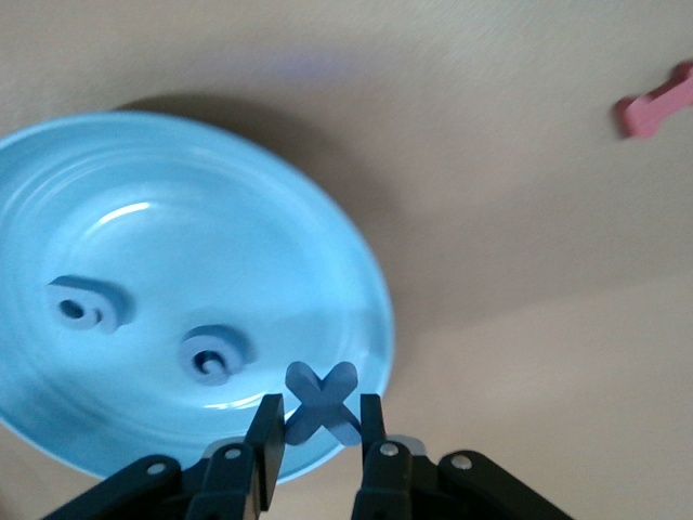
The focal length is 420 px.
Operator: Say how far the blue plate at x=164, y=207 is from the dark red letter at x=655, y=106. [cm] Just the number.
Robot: 20.4
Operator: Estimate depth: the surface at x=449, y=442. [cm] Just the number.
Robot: 24.7
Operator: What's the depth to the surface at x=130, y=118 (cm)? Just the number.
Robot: 14.4
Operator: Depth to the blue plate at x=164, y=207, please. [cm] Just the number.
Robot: 18.0
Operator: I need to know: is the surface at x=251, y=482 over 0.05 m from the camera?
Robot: Yes
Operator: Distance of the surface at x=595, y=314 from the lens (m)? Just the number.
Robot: 0.209
